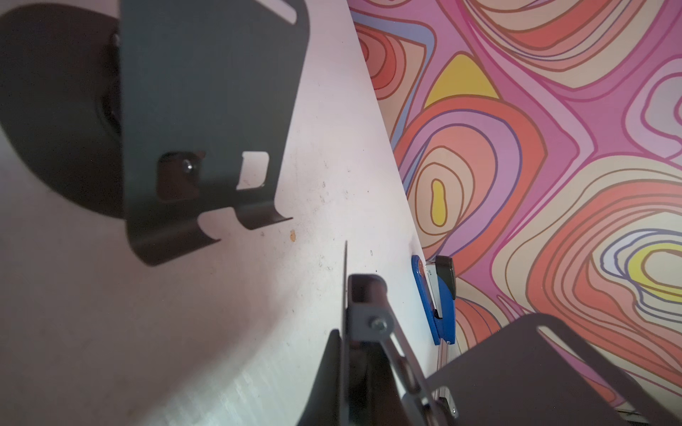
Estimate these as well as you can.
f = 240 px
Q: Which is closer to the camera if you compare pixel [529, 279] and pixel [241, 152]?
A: Pixel [241, 152]
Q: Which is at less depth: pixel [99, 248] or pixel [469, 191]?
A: Pixel [99, 248]
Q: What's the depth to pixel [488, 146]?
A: Around 41.8cm
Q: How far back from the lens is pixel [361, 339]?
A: Around 8.0cm
